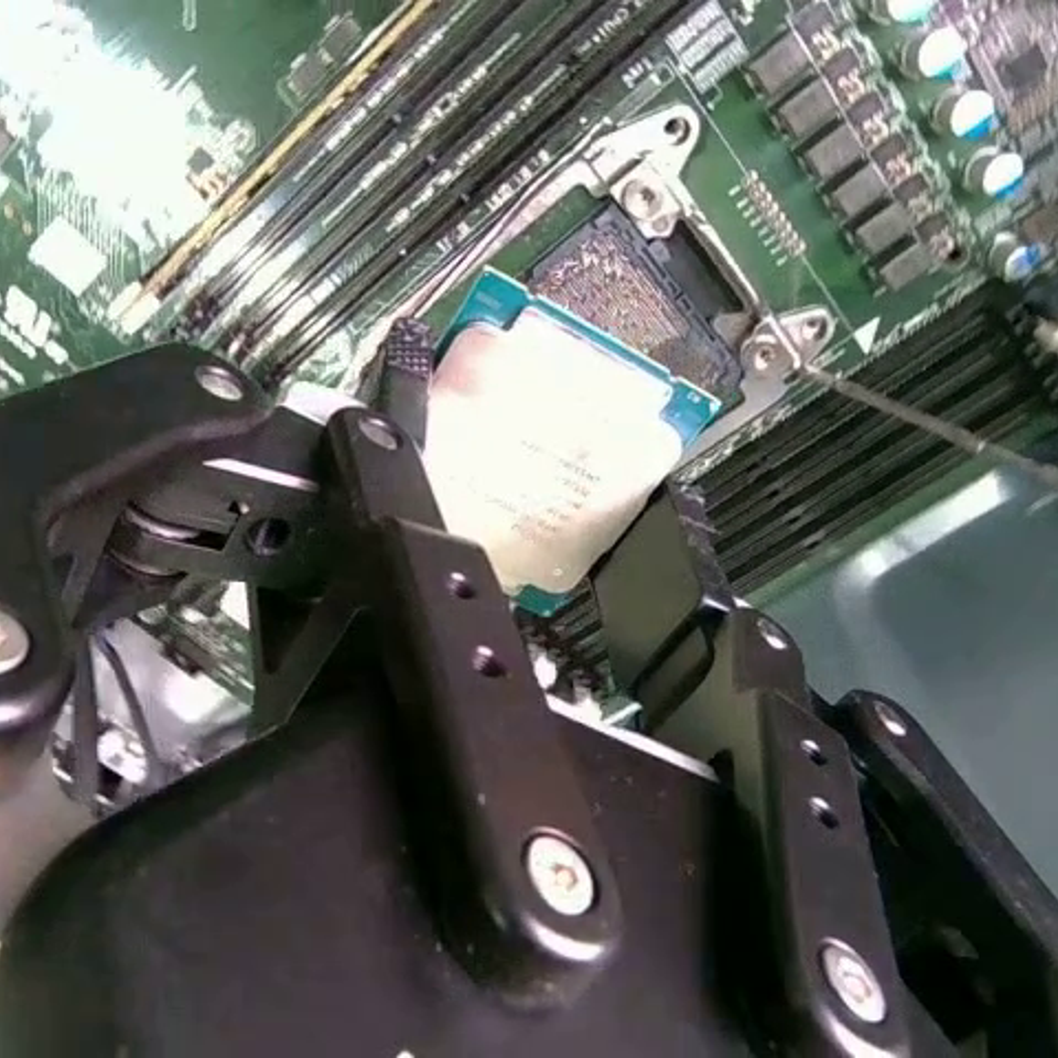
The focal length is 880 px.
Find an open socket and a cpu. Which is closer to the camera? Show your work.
Open socket: at (633, 278), depth: about 18.9 cm
Cpu: at (560, 468), depth: about 14.4 cm
Comparison: 14.4 < 18.9
Closer to the camera: cpu
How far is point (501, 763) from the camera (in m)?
0.07
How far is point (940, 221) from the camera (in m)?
0.18
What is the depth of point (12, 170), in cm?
18.2
